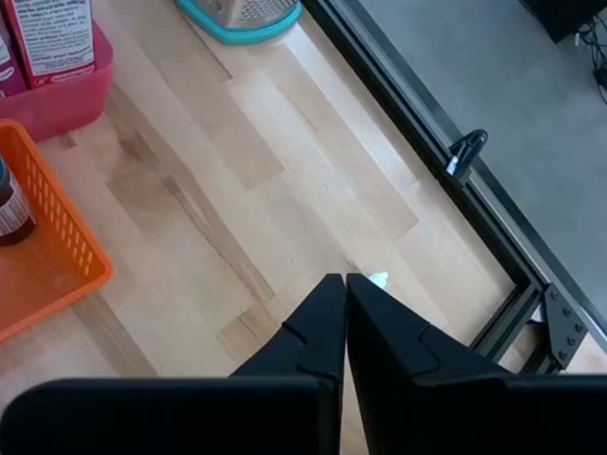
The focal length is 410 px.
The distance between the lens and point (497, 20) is 214.7 centimetres.
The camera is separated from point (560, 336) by 38.7 centimetres.
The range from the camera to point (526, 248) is 41.9 centimetres.
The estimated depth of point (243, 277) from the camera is 31.9 centimetres.
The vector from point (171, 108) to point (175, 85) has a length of 2.4 centimetres.
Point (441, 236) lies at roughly 40.3 centimetres from the camera.
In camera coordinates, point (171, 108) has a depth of 34.4 centimetres.
